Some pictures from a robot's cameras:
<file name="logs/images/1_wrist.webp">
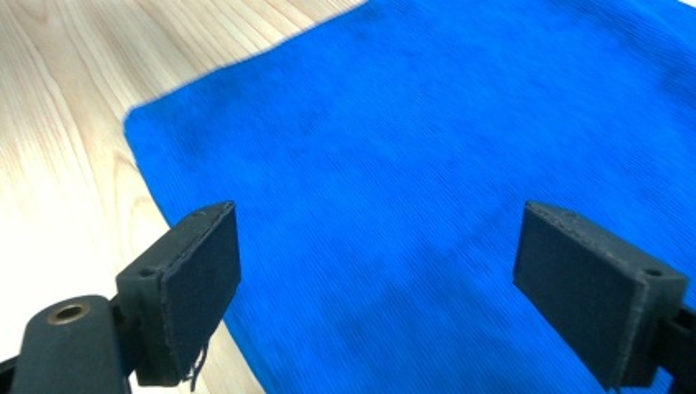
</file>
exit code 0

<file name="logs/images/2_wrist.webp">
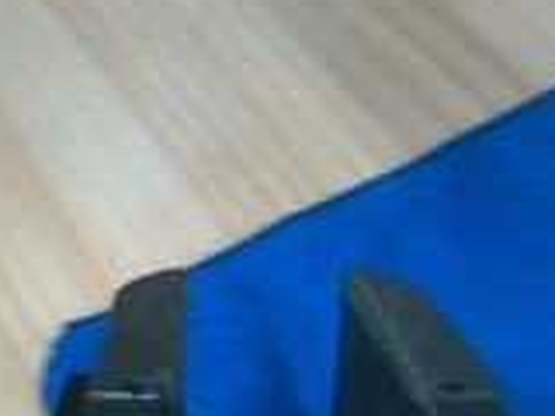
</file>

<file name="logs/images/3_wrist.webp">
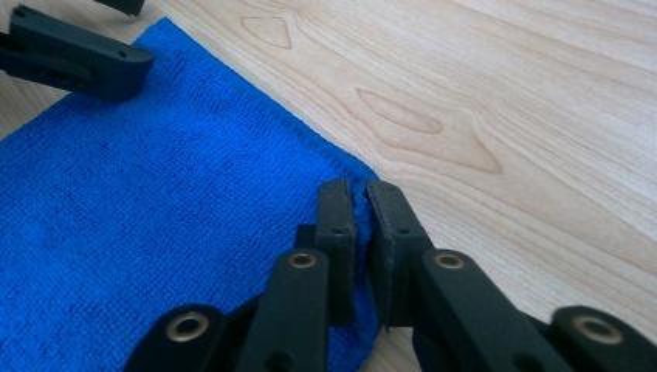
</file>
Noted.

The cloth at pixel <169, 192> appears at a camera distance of 10.0 cm.
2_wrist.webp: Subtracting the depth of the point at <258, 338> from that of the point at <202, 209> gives 2.1 cm.
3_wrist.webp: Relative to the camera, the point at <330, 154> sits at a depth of 10.5 cm.
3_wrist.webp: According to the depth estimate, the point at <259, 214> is 9.6 cm from the camera.
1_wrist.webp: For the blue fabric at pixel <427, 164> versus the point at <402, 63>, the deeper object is the point at <402, 63>.
